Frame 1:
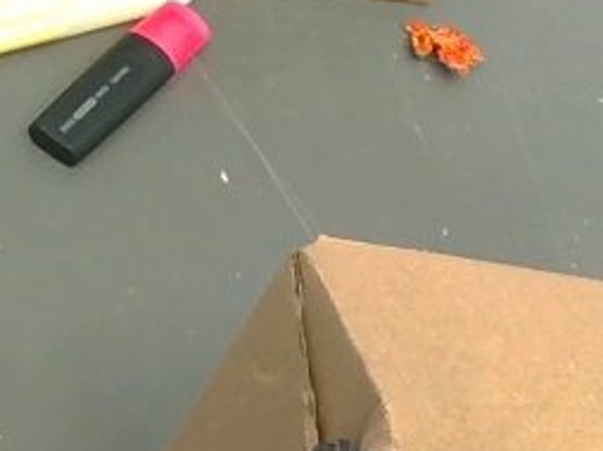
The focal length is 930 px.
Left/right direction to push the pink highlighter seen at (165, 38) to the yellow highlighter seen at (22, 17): left.
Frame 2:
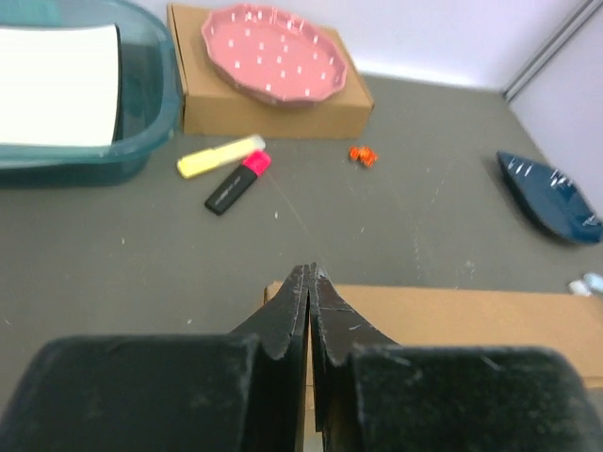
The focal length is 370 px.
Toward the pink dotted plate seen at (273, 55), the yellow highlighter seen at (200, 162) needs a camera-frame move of 8 cm right, 15 cm up and 6 cm forward.
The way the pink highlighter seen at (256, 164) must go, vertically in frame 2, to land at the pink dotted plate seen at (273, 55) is up.
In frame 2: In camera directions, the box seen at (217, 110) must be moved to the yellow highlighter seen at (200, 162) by 2 cm left, 7 cm down and 2 cm back.
